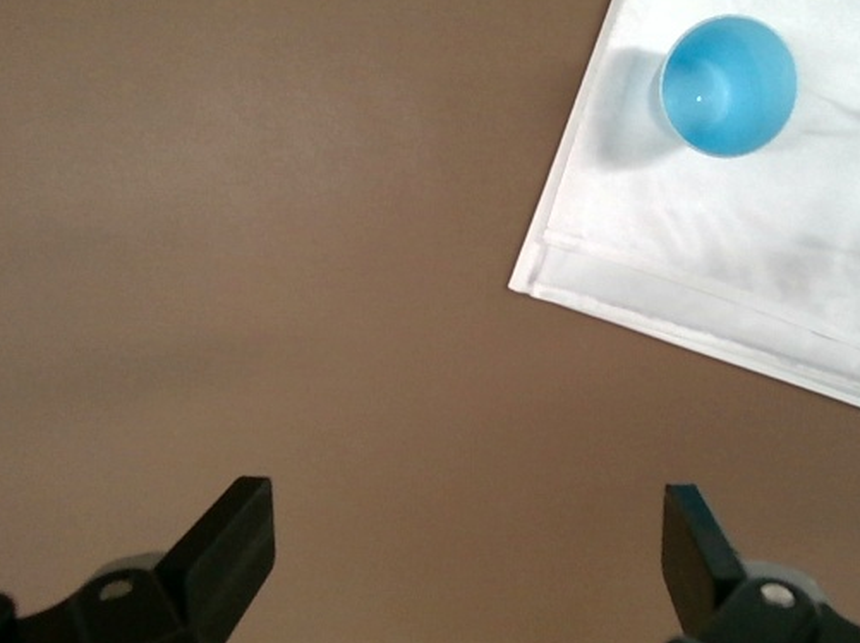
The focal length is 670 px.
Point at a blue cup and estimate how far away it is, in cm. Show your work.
Pixel: (730, 71)
Opposite edges: (698, 25), (759, 146)
Span in pixels = √((759 − 698)² + (146 − 25)²) = 136 px
Physical span ≈ 7.9 cm
Distance = focal length × physical span ÷ span in pixels = 670 × 7.9 ÷ 136 = 38.9 cm
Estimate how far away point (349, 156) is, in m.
0.451
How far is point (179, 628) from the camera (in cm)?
9.0
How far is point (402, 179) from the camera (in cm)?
45.4
